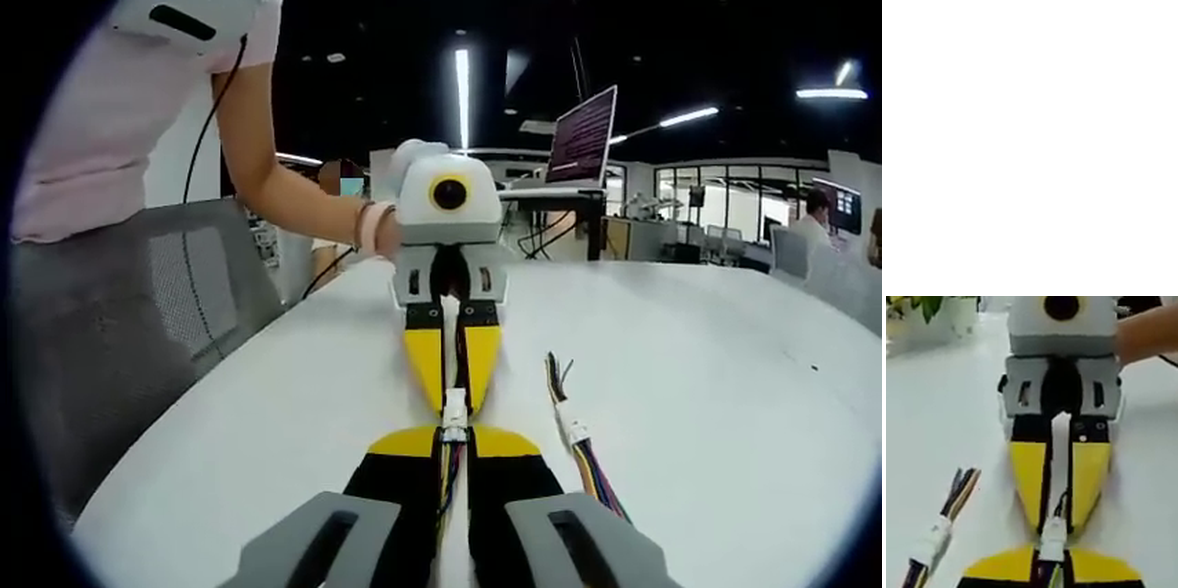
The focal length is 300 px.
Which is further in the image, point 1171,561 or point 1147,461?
point 1147,461

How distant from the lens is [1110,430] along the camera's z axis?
0.174 m

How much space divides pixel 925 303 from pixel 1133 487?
23.11 inches

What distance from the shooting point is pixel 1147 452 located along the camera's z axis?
235mm

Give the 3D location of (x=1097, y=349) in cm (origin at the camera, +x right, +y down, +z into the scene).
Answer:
(4.8, -6.8, 20.9)

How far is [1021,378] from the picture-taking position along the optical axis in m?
0.203

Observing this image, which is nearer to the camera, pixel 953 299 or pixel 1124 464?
pixel 1124 464

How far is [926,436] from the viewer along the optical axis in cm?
26.4

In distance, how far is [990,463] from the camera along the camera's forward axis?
226 millimetres

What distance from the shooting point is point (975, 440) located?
259 mm

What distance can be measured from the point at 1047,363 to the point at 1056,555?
5.37 inches

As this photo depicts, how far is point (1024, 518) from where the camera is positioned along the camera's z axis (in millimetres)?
171

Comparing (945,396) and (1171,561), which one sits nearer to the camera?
(1171,561)

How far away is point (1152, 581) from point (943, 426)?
0.229 m

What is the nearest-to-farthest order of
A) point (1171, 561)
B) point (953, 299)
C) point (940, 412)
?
point (1171, 561) → point (940, 412) → point (953, 299)

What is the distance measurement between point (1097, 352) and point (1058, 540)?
0.141 m

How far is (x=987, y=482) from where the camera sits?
0.204 m

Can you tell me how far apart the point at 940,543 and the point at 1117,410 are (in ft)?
0.421

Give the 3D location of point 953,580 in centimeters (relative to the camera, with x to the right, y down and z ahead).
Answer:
(-3.8, 6.7, 13.1)

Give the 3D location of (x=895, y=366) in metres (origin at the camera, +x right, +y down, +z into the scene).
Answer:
(-0.266, -0.138, 0.522)

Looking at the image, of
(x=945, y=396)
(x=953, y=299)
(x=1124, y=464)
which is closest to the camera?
(x=1124, y=464)

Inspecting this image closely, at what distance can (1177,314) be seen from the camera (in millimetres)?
286
